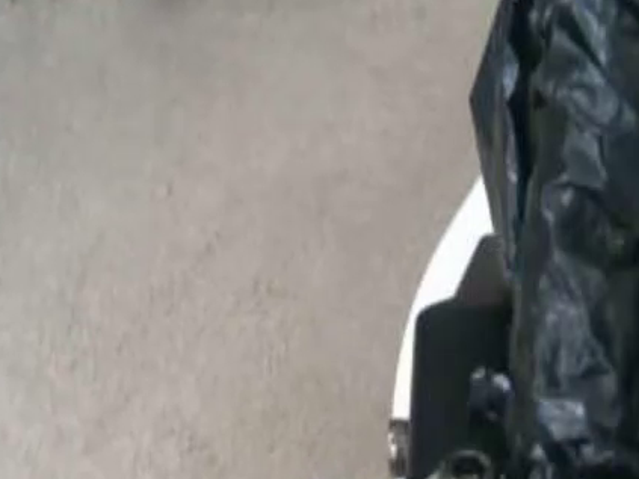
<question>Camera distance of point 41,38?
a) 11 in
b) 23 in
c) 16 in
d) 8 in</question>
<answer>b</answer>
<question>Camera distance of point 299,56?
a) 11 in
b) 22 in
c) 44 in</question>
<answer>b</answer>
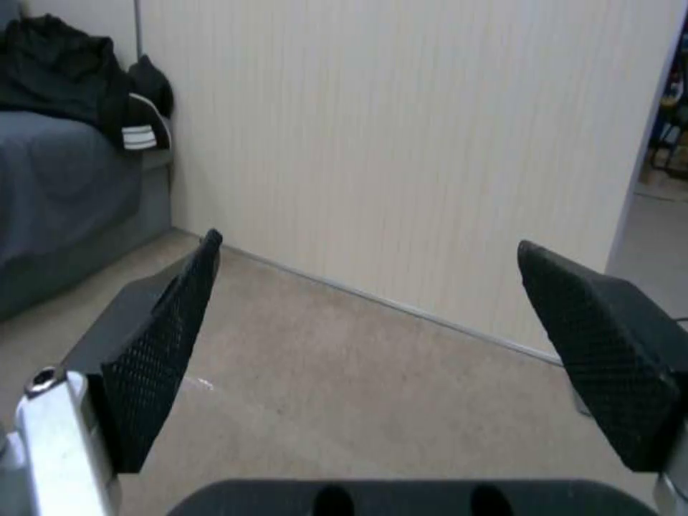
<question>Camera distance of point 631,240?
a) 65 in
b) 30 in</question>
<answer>a</answer>
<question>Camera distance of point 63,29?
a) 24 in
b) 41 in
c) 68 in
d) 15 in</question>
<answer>b</answer>
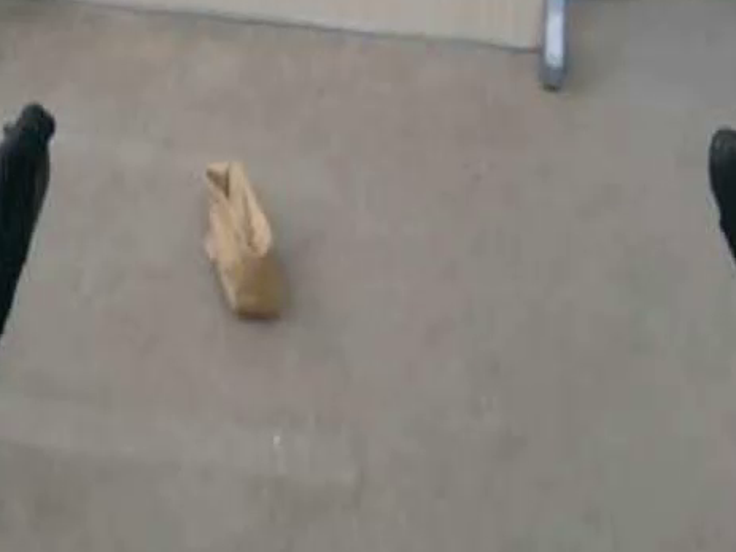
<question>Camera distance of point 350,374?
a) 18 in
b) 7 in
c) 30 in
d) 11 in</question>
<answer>c</answer>
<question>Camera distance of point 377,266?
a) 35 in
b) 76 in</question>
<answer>a</answer>
